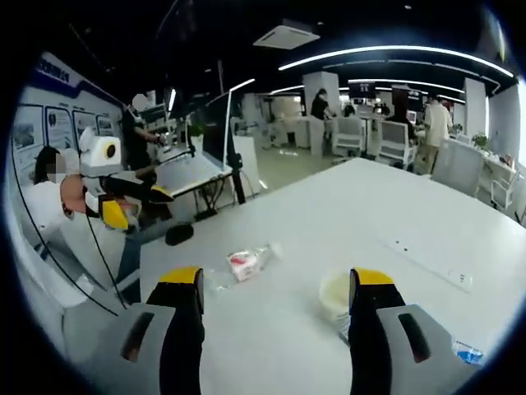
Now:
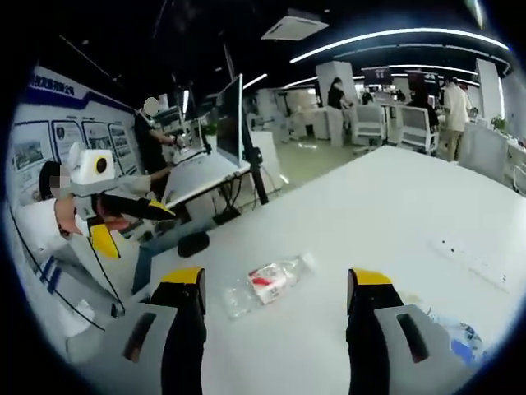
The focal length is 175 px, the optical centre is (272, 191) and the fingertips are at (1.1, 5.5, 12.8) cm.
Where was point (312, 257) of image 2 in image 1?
[280, 248]
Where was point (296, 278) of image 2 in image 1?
[264, 261]
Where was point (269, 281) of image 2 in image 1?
[243, 260]
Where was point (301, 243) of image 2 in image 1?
[273, 237]
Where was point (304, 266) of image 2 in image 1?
[272, 254]
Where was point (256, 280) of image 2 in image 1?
[233, 259]
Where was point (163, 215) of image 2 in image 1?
[163, 199]
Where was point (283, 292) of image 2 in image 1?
[255, 272]
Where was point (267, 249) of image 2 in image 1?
[244, 240]
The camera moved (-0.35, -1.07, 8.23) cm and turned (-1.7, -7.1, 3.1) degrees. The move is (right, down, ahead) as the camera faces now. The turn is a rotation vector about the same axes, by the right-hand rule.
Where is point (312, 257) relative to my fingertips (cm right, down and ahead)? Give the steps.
Same point in image 1: (280, 248)
Lens distortion: too large to triangulate
Depth by eye ≈ 32.5 cm
Right of the camera ≈ 8.0 cm
Down from the camera ≈ 13.2 cm
Offset = (right, down, depth) - fingertips = (8.0, 13.2, 32.5) - (1.1, 5.5, 12.8) = (6.9, 7.7, 19.7) cm
Between the fingers? no
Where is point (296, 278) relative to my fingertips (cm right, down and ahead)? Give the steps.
Same point in image 1: (264, 261)
Lens distortion: too large to triangulate
Depth by eye ≈ 26.3 cm
Right of the camera ≈ 4.0 cm
Down from the camera ≈ 14.5 cm
Offset = (right, down, depth) - fingertips = (4.0, 14.5, 26.3) - (1.1, 5.5, 12.8) = (2.9, 9.0, 13.5) cm
Between the fingers? no
